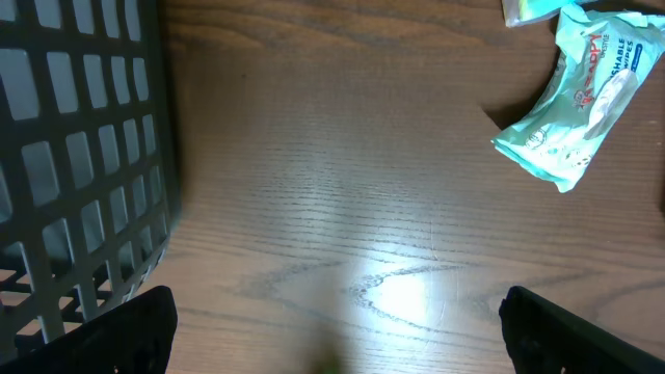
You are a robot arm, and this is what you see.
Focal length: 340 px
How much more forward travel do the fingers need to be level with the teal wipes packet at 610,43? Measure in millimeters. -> 144 mm
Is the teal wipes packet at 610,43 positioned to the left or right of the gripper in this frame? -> Right
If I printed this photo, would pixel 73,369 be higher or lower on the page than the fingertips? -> Lower
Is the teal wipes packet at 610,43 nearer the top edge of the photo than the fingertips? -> Yes
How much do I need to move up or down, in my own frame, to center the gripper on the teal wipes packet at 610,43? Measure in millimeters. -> 62 mm up
